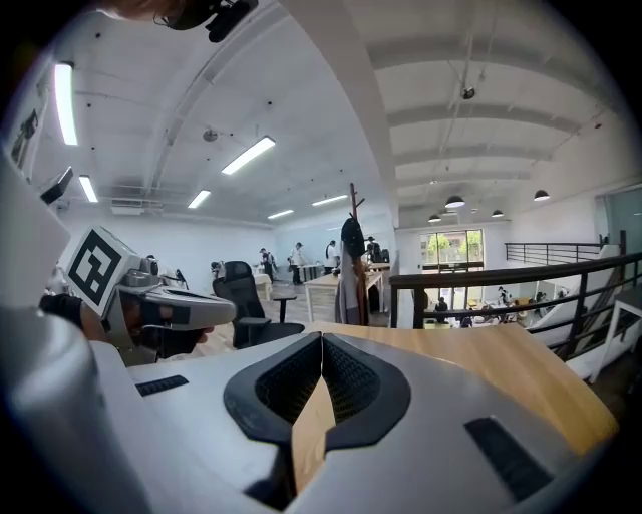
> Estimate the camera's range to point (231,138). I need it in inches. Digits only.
85
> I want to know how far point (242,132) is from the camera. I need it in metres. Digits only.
2.09
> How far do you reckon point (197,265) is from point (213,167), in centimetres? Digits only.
296
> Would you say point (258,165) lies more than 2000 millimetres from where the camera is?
Yep
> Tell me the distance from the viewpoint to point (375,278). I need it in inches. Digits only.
85
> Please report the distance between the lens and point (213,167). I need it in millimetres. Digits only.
2838
